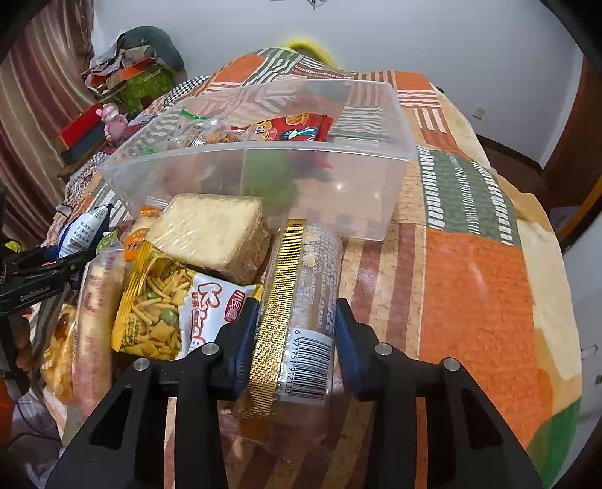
Give the pixel coordinates of a cake block. Answer unknown if you can't see it. 215,237
Can you see a red packet? Write 1 for yes and 0 for no. 1
Locate a barcode with one point. Answer unknown if you can't see it. 310,366
Find the distance between the yellow mix bag and the camera. No need to be exact. Say it as you would aloud. Answer unknown if you can't see it. eleven centimetres
